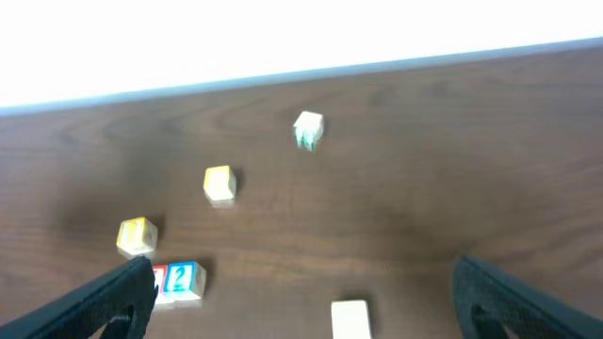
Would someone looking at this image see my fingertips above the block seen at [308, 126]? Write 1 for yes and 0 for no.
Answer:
0
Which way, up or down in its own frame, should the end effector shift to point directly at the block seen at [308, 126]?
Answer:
down
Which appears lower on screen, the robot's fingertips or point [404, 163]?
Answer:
the robot's fingertips
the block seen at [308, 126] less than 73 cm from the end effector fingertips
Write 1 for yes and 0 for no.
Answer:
1
